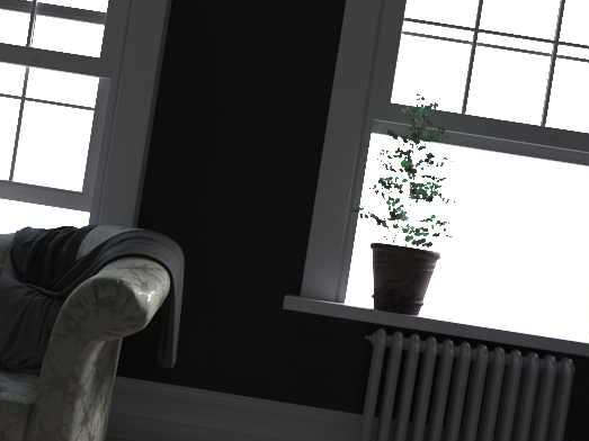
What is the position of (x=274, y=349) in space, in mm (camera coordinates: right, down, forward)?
(-109, 699, 5384)

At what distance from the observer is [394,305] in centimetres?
509

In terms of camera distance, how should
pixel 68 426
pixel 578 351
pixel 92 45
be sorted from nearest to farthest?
1. pixel 68 426
2. pixel 578 351
3. pixel 92 45

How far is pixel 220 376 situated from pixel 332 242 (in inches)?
37.7

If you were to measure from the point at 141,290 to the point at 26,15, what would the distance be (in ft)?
7.51

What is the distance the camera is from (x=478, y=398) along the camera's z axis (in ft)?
16.3

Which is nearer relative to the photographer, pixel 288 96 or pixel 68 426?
pixel 68 426

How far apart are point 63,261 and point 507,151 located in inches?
93.7

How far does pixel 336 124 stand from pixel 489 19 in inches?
38.9

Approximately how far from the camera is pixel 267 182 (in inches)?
213

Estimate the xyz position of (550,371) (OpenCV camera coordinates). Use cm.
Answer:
(128, 76, 496)

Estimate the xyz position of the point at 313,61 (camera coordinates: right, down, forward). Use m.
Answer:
(0.10, -0.86, 5.44)

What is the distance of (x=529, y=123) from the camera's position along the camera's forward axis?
530 centimetres

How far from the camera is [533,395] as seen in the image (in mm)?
4946

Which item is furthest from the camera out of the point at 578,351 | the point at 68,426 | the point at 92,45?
the point at 92,45

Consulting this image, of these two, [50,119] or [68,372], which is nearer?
[68,372]

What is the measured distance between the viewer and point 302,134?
5425 millimetres

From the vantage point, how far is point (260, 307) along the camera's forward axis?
5394mm

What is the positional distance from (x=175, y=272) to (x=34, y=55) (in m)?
1.88

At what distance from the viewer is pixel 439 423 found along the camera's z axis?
4957 millimetres

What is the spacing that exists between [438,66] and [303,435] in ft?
6.90

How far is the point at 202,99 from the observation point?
215 inches

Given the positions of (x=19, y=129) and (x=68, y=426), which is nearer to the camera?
(x=68, y=426)
